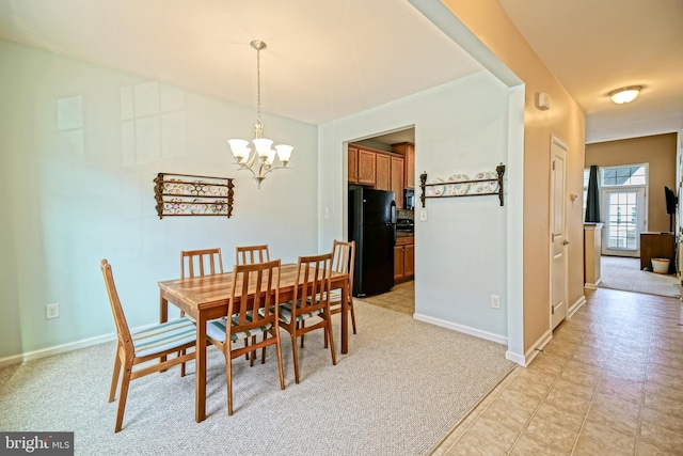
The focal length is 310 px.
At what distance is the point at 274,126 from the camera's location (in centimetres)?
423

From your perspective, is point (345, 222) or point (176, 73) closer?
point (176, 73)

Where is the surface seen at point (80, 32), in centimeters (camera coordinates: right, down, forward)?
(-198, -148, 235)

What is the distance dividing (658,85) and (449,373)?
3.80 meters

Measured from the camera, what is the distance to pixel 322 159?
15.5 ft

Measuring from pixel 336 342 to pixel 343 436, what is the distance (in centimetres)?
121

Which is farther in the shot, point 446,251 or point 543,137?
point 446,251

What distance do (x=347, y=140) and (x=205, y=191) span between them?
6.69 feet

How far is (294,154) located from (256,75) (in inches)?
58.4

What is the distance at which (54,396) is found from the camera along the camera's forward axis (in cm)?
204

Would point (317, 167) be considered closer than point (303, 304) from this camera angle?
No

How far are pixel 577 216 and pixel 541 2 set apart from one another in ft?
10.2

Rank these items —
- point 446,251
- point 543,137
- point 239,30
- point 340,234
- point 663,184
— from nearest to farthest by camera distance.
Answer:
point 239,30, point 543,137, point 446,251, point 340,234, point 663,184

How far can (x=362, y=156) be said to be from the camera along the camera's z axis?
16.7ft

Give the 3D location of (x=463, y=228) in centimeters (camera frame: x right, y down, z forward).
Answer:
(125, 0, 316)

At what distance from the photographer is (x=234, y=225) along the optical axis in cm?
383

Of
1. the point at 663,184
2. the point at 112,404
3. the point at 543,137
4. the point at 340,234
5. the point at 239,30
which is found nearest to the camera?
the point at 112,404

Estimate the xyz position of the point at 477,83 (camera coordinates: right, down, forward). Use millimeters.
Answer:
(1326, -1404, 3010)

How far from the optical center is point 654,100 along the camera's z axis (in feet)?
12.4

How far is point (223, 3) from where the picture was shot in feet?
6.66

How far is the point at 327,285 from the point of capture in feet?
8.35

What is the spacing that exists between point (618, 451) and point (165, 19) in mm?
3789

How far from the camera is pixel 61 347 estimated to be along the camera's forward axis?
2.71m
